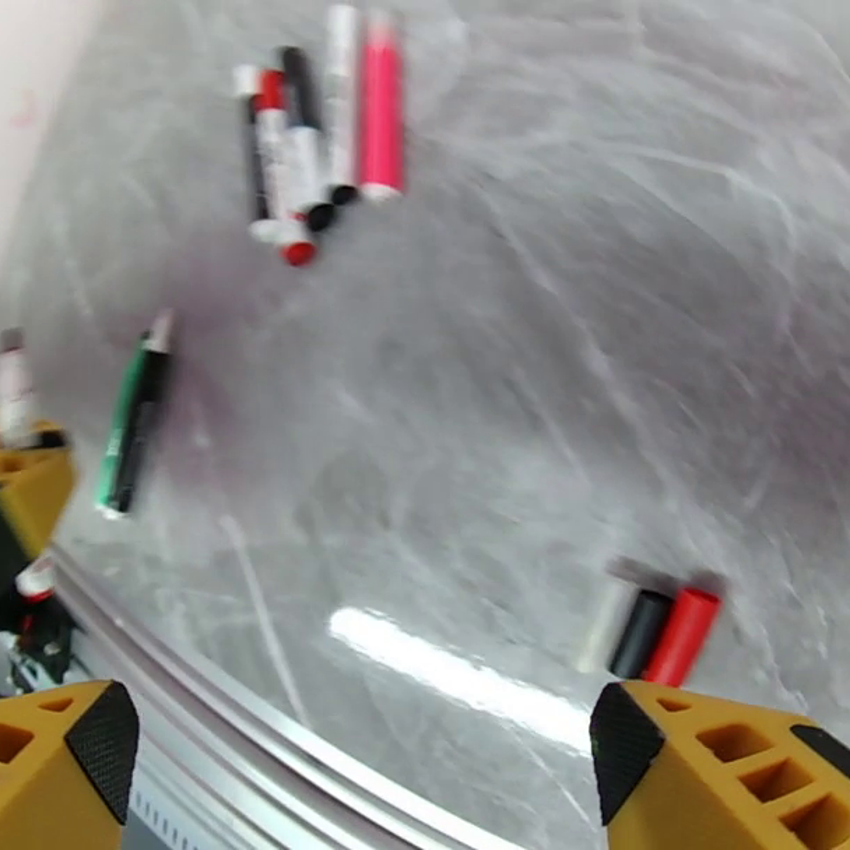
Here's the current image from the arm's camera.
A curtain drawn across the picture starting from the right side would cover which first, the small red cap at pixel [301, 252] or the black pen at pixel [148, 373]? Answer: The small red cap
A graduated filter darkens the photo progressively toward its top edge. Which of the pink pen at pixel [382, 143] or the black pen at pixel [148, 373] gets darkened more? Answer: The pink pen
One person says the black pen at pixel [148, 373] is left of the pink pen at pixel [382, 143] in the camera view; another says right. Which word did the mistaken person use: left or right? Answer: Right
